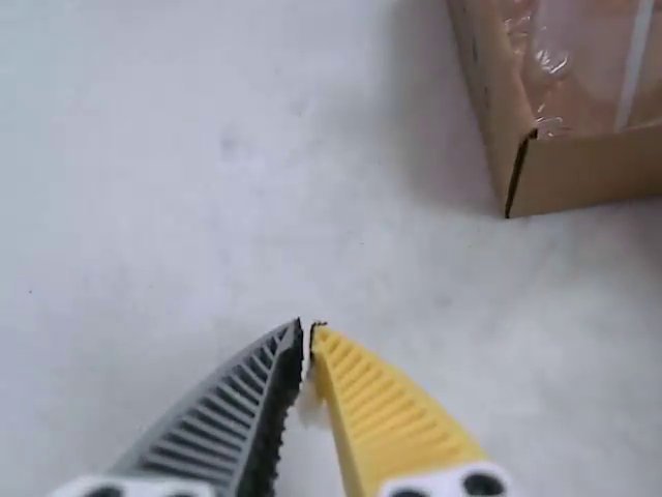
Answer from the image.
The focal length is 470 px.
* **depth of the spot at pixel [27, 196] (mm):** 237
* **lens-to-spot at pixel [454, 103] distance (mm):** 201
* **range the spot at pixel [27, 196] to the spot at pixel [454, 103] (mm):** 213
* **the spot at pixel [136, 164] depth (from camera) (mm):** 229
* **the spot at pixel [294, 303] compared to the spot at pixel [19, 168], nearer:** spot at pixel [294, 303]
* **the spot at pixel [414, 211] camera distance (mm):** 185
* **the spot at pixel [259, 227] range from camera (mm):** 198
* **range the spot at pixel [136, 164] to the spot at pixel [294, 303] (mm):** 113
